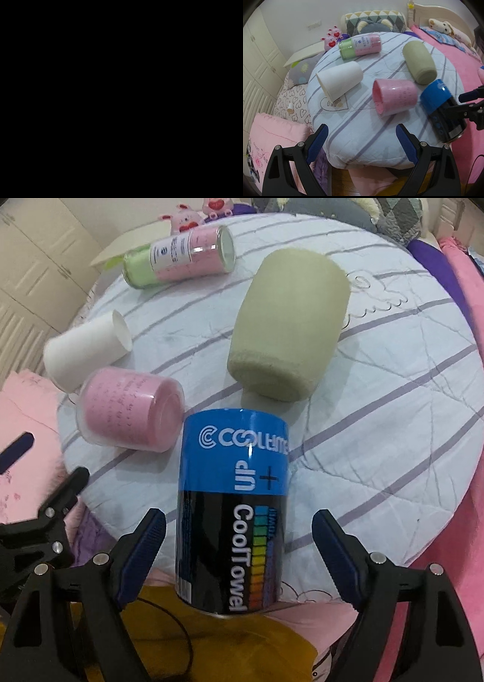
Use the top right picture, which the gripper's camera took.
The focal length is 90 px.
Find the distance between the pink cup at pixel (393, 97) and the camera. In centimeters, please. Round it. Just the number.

13

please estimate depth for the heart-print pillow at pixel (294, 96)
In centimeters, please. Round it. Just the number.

85

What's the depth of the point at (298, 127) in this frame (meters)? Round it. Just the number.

0.45

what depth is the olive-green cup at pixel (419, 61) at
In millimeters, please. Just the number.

165

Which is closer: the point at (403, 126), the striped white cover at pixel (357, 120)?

point at (403, 126)

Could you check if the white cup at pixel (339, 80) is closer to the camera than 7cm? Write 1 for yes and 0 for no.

0

